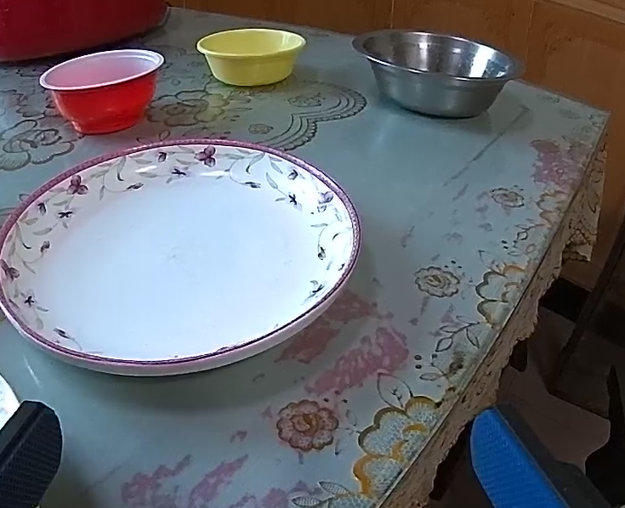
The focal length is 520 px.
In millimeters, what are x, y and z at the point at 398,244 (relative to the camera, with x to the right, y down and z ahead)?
(54, -6, 326)

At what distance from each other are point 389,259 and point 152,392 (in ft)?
0.525

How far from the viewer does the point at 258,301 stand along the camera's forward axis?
0.269m

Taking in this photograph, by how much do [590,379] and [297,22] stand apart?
1.376 m

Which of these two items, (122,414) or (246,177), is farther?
(246,177)

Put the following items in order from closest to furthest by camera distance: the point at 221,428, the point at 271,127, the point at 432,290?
the point at 221,428 → the point at 432,290 → the point at 271,127

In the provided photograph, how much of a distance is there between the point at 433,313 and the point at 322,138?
0.217 metres

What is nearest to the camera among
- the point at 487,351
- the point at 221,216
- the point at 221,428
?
the point at 221,428

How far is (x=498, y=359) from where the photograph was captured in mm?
281

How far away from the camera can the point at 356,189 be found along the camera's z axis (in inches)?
14.73

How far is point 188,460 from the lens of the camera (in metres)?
0.200

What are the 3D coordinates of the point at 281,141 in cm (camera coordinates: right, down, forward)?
(-2.6, -9.5, 43.5)

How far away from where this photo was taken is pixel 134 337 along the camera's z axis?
0.243 metres

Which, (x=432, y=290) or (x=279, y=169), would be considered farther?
(x=279, y=169)

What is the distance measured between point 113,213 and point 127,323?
10.5 centimetres

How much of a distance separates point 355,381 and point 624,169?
48.94 inches

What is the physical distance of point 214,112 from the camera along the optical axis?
0.484 metres

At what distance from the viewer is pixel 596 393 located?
47.34 inches

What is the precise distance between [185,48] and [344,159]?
0.381m

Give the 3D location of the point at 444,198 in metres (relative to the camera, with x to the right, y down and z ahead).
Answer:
(0.096, -0.040, 0.371)

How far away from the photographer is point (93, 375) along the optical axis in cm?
23.1

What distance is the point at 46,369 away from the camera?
0.229 metres

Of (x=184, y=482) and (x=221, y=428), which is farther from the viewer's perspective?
(x=221, y=428)
